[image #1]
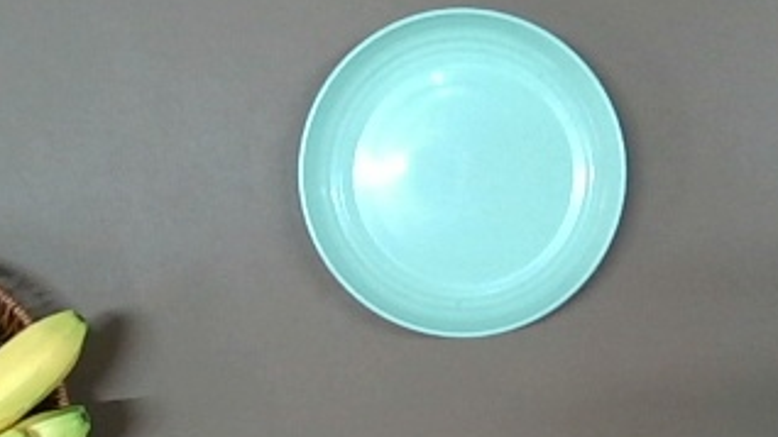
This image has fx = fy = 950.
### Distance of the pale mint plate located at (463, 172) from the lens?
The pale mint plate located at (463, 172) sits about 59.4 centimeters away.

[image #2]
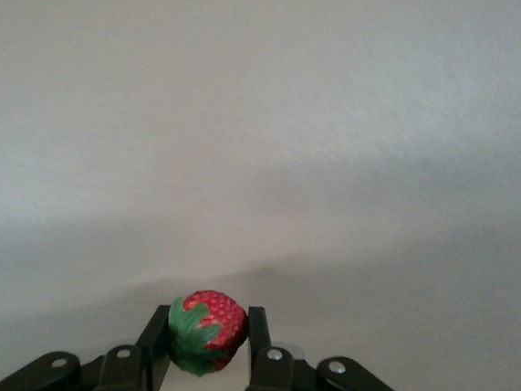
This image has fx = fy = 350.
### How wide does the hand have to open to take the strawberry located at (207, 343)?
About 3.0 centimeters, judging by the image.

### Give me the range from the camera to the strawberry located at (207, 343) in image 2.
Around 12.8 centimeters.

